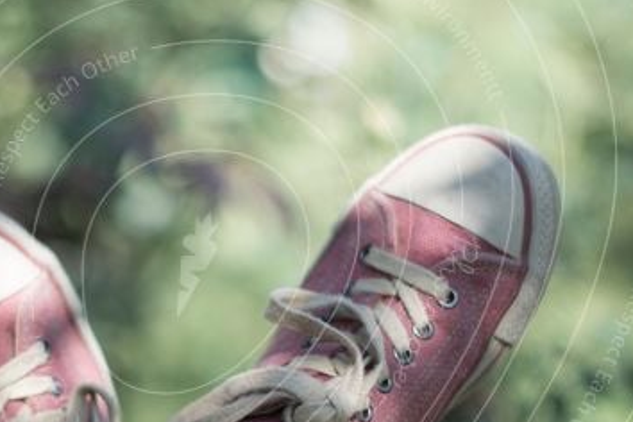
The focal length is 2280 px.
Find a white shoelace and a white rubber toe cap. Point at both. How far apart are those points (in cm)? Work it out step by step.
White shoelace: pixel (329, 367), depth: about 95.7 cm
White rubber toe cap: pixel (465, 188), depth: about 98.3 cm
Gap across the image: about 9.7 cm
Depth gap = 98.3 - 95.7 = 2.6 cm
Total distance = sqrt(gap across the image^2 + depth gap^2) = sqrt(9.7^2 + 2.6^2) = 10.0 cm
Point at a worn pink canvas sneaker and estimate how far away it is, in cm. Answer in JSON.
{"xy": [392, 329], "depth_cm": 97.3}
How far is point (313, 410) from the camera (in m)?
0.93
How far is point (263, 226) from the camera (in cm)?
113.1
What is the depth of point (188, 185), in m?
1.13
